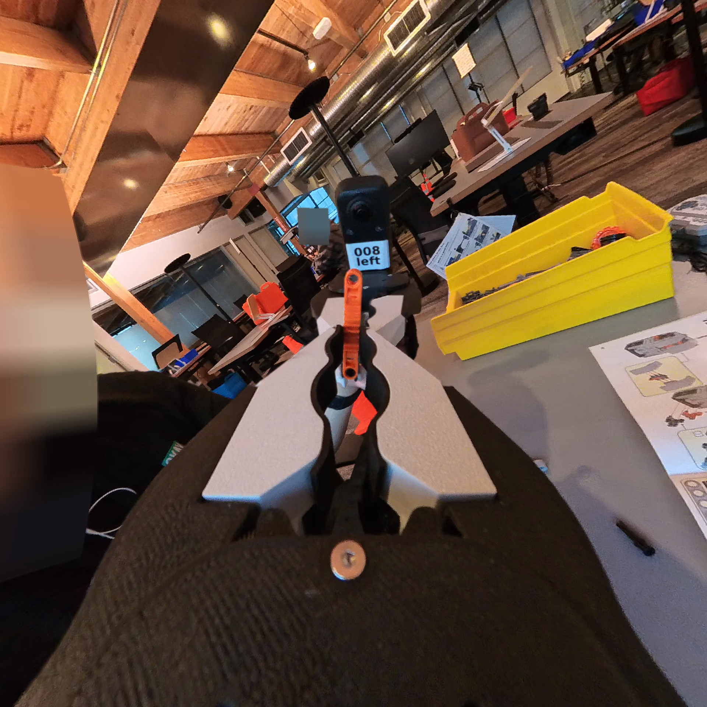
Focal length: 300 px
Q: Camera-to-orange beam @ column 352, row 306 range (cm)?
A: 13.8
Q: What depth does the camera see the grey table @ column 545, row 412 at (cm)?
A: 33.8
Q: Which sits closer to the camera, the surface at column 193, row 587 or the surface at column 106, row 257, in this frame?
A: surface at column 193, row 587
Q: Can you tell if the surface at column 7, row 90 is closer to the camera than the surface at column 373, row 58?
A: Yes.
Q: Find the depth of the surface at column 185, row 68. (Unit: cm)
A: 243.5
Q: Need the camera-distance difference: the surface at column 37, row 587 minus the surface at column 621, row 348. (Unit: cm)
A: -7.2
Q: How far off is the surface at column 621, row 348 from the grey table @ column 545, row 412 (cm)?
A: 11.5
